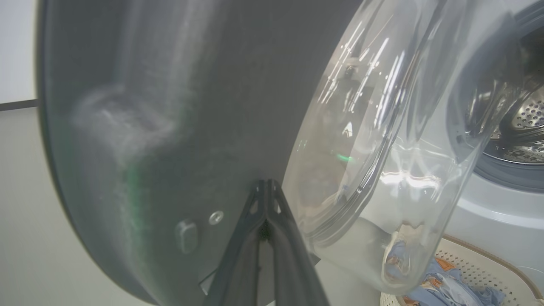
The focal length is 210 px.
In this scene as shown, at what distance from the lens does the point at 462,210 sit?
1.402 feet

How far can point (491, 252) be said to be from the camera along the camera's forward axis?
16.79 inches

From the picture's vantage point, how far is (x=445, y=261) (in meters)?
0.475

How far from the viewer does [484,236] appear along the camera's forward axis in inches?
16.62
